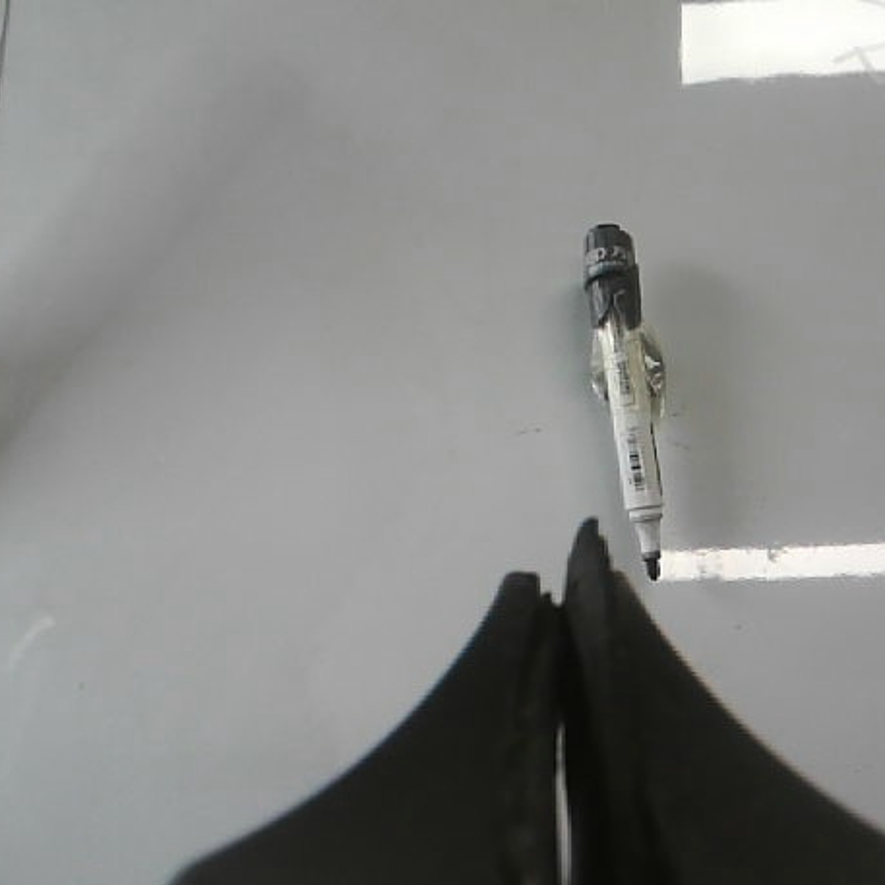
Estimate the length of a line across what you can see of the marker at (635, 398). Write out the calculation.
Actual size: about 11.6 cm
Edges: (602, 224), (660, 525)
Size in pixels = sqrt((660 - 602)^2 + (525 - 224)^2) = 307 px
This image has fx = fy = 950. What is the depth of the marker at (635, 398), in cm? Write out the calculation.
Distance from the camera = focal length * actual size / size in pixels = 950 * 11.6 / 307 = 35.9 cm
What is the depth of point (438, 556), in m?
0.365
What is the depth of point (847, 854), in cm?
6.1
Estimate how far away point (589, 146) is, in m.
0.404
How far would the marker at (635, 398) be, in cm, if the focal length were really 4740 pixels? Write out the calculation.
Distance from the camera = focal length * actual size / size in pixels = 4740 * 11.6 / 307 = 179.1 cm
